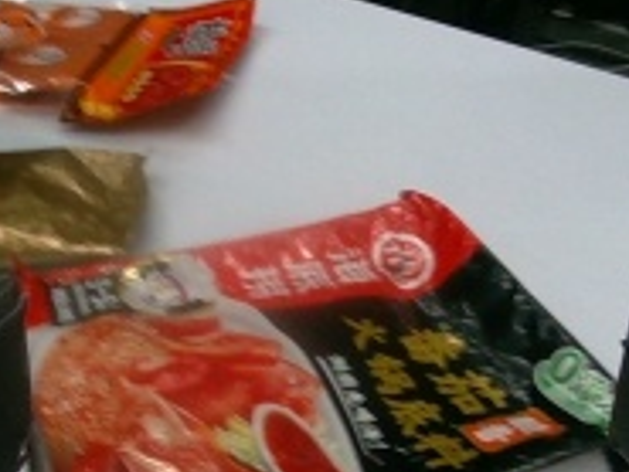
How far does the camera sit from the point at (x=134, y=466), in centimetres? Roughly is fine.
The point at (x=134, y=466) sits about 21 centimetres away.

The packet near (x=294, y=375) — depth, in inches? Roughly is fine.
10 inches.

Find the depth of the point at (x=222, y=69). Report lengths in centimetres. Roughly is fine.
I'd say 48 centimetres.

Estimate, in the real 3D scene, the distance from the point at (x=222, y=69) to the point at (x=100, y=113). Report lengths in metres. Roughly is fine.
That's roughly 0.09 metres.

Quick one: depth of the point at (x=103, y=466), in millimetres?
The point at (x=103, y=466) sits about 210 millimetres away.

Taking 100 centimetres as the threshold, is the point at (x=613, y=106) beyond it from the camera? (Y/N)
N

